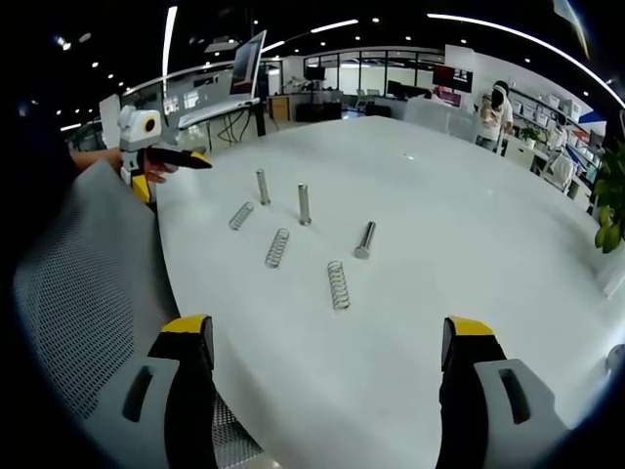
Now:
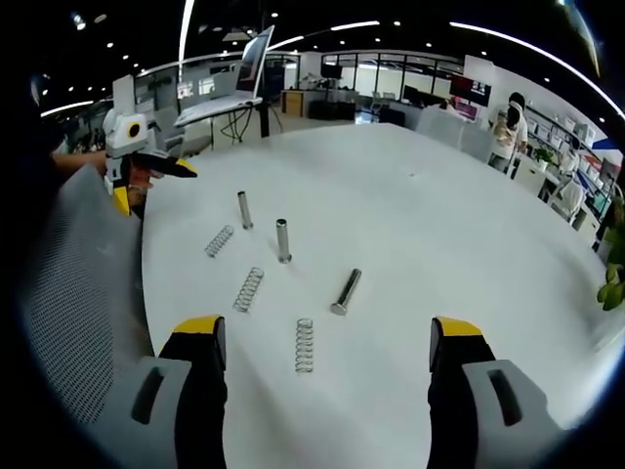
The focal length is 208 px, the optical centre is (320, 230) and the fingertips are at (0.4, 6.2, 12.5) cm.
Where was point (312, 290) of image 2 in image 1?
[334, 243]
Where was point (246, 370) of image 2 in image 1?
[284, 318]
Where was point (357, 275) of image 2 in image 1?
[372, 226]
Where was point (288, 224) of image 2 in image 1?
[308, 189]
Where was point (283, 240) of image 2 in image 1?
[304, 204]
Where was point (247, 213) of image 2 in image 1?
[265, 190]
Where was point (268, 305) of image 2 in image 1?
[296, 260]
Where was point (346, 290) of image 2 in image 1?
[365, 236]
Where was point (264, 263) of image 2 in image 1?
[287, 227]
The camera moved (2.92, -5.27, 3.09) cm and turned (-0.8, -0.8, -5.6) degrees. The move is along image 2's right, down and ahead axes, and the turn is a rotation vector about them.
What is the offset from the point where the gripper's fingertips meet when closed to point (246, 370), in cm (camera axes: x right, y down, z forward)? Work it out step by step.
Match in image 1: (284, 318)
Lens distortion: too large to triangulate
Depth by eye ≈ 14.8 cm
Right of the camera ≈ -6.8 cm
Down from the camera ≈ 12.7 cm
From the fingertips = (right, down, depth) − fingertips = (-6.8, 12.7, 14.8) − (0.4, 6.2, 12.5) = (-7.2, 6.5, 2.3) cm
Is that point where the fingertips would close? no
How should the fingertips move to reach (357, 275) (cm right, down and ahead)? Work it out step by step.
Match in image 1: (372, 226)
Lens distortion: small
With the camera's turn undone = (372, 226) rotated by (0.8, 0.8, 5.6) degrees = (375, 228)
Disparity in y = 228 − 275 = -47 px
Pixels from centre = 228 − 230 = -2 px
Depth = (focal length × move down − pixels from centre × move ahead) ÷ disparity = (208 × (-5.27) − (-2) × 3.09) ÷ (-47) = (-1096.16 − (-6.18)) ÷ (-47) = -1089.98 ÷ (-47) = 23.2 cm
Right of the camera ≈ 4.2 cm
Down from the camera ≈ 5.2 cm
From the fingertips = (right, down, depth) − fingertips = (4.2, 5.2, 23.2) − (0.4, 6.2, 12.5) = (3.8, -1.0, 10.7) cm
Is that point where the fingertips would close? no
